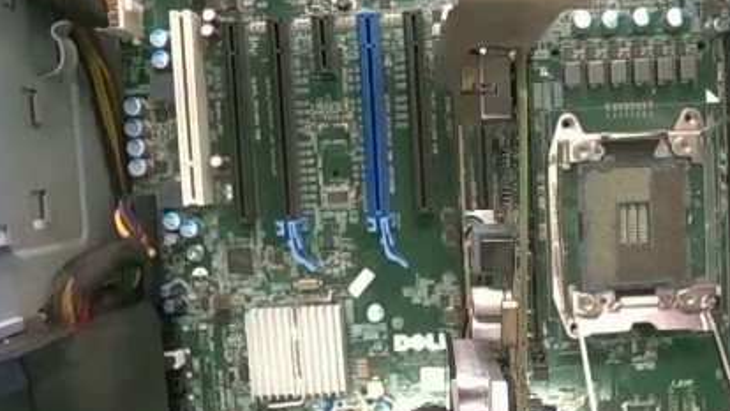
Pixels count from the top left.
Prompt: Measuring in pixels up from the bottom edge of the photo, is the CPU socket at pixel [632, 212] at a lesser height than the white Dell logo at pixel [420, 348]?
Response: no

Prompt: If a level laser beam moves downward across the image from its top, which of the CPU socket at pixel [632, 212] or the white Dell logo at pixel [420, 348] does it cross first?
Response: the CPU socket

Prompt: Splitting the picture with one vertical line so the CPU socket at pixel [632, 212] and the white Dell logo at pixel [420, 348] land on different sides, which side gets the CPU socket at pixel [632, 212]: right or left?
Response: right

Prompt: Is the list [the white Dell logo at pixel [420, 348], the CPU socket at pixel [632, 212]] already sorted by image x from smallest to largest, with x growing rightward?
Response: yes

